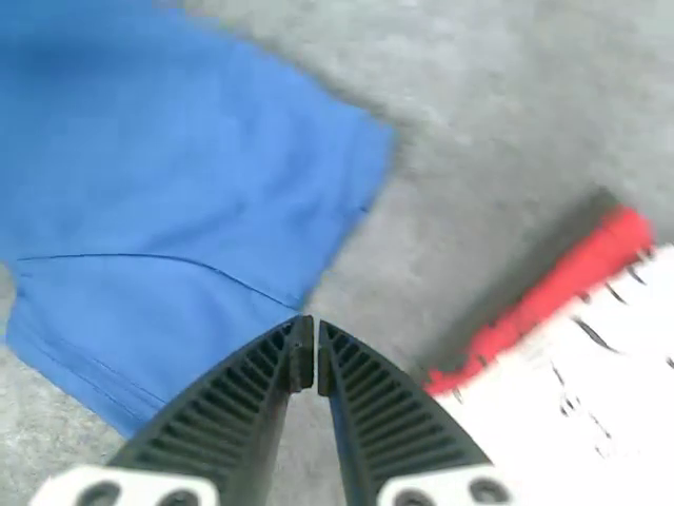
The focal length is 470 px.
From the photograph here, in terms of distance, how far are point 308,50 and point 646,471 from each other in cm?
27.9

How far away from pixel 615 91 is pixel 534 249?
0.330 ft

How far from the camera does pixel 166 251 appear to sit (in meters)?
0.250

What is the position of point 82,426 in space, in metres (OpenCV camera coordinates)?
(-0.143, 0.093, 0.257)

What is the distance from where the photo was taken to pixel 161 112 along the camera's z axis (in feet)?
0.785

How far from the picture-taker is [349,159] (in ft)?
0.844

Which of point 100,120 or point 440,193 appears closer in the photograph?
point 100,120

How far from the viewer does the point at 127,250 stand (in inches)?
9.73

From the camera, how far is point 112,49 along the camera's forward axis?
231 millimetres

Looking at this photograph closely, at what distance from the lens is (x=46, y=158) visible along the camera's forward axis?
23.4cm

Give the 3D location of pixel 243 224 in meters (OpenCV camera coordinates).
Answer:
(-0.055, -0.016, 0.254)

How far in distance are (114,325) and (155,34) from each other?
0.149 metres

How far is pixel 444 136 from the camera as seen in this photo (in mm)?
263

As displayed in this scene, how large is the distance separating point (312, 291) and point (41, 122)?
0.519ft

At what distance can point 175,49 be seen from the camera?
23.6cm

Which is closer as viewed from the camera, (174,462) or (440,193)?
(174,462)

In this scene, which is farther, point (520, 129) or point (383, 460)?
point (520, 129)
